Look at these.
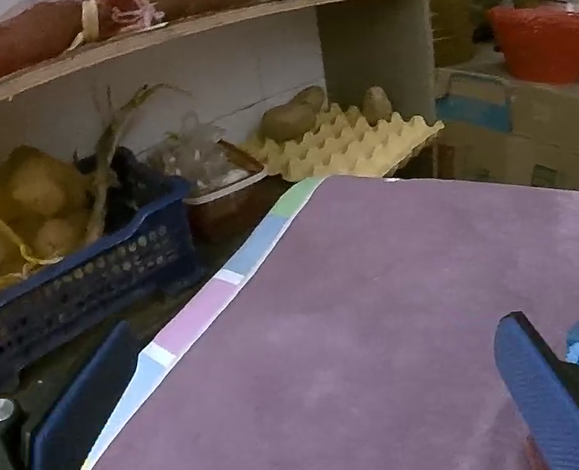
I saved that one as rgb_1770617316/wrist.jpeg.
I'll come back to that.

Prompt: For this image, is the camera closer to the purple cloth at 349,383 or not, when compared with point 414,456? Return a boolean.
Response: false

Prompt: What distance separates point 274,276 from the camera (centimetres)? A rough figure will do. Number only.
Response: 38

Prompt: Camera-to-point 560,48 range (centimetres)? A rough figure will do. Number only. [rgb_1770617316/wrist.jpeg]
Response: 59

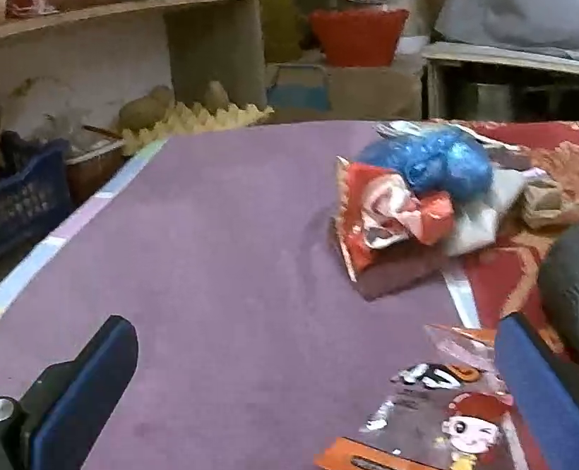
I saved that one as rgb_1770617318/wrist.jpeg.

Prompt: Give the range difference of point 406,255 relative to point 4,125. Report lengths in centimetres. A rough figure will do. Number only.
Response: -36

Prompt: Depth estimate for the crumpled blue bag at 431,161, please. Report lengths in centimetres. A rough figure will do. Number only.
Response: 27

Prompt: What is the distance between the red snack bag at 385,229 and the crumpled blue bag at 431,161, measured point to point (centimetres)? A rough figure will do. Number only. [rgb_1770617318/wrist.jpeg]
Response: 5

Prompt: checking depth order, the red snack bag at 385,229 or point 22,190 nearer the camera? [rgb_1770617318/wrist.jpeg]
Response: red snack bag at 385,229

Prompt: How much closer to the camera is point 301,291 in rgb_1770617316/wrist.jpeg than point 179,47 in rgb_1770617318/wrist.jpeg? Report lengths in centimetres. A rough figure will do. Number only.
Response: 61

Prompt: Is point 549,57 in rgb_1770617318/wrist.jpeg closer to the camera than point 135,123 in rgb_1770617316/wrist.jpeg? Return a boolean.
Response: false

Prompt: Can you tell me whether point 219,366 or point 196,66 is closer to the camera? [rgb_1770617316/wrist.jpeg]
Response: point 219,366

